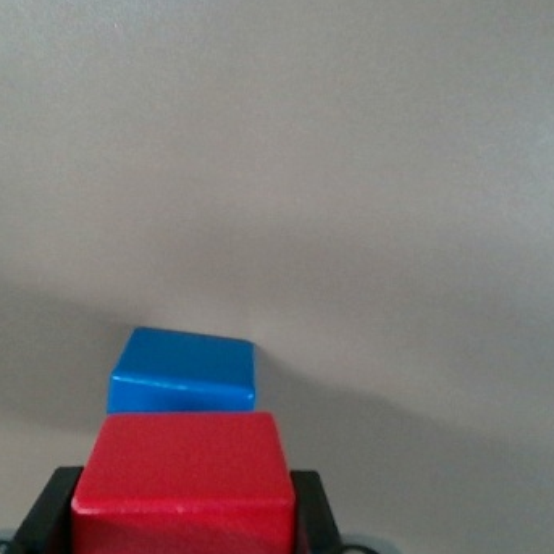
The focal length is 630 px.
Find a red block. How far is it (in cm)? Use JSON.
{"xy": [180, 507], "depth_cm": 13.9}
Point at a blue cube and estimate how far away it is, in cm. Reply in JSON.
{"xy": [183, 372], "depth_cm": 21.7}
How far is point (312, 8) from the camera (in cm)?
22.1
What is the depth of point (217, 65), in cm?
22.6
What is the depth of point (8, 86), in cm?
22.9
